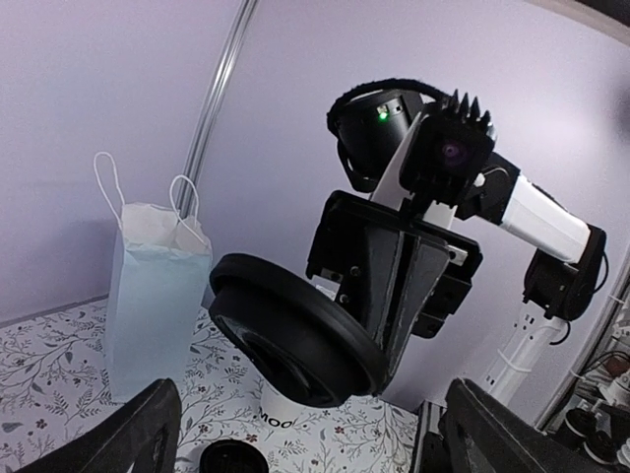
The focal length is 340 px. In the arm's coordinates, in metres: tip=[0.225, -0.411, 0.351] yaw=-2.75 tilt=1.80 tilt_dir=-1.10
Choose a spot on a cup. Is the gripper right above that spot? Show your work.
Cup: at (279, 413)
Where the gripper would land: below the picture
Error right in the picture ≈ 0.048 m
Error up in the picture ≈ 0.316 m
Picture right, in the arm's axes = (cos(yaw), sin(yaw)) = (cos(-2.75), sin(-2.75)) = (-0.924, -0.382)
Picture up, in the arm's axes = (-sin(yaw), cos(yaw)) = (0.382, -0.924)
Move = error right × picture right + error up × picture up = 0.048 × (-0.924, -0.382) + 0.316 × (0.382, -0.924) = (0.076, -0.310) m
Goal = tip + move = (0.225, -0.411) + (0.076, -0.310) = (0.301, -0.721) m
Distance to move = √(0.076² + (-0.310)²) = 0.319 m
Lined up (within 0.02 m)? 0.319 ≥ 0.02, so no
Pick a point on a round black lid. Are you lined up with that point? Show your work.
Round black lid: at (226, 455)
Where the gripper would land: below the picture
Error right in the picture ≈ -0.011 m
Error up in the picture ≈ 0.222 m
Picture right, in the arm's axes = (cos(yaw), sin(yaw)) = (cos(-2.75), sin(-2.75)) = (-0.924, -0.382)
Picture up, in the arm's axes = (-sin(yaw), cos(yaw)) = (0.382, -0.924)
Move = error right × picture right + error up × picture up = -0.011 × (-0.924, -0.382) + 0.222 × (0.382, -0.924) = (0.095, -0.201) m
Goal = tip + move = (0.225, -0.411) + (0.095, -0.201) = (0.320, -0.612) m
Distance to move = √(0.095² + (-0.201)²) = 0.222 m
Lined up (within 0.02 m)? 0.222 ≥ 0.02, so no
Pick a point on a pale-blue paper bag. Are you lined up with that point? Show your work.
Pale-blue paper bag: at (162, 251)
Where the gripper would land: below the picture
Error right in the picture ≈ -0.161 m
Error up in the picture ≈ 0.279 m
Picture right, in the arm's axes = (cos(yaw), sin(yaw)) = (cos(-2.75), sin(-2.75)) = (-0.924, -0.382)
Picture up, in the arm's axes = (-sin(yaw), cos(yaw)) = (0.382, -0.924)
Move = error right × picture right + error up × picture up = -0.161 × (-0.924, -0.382) + 0.279 × (0.382, -0.924) = (0.255, -0.196) m
Goal = tip + move = (0.225, -0.411) + (0.255, -0.196) = (0.480, -0.607) m
Distance to move = √(0.255² + (-0.196)²) = 0.322 m
Lined up (within 0.02 m)? 0.322 ≥ 0.02, so no
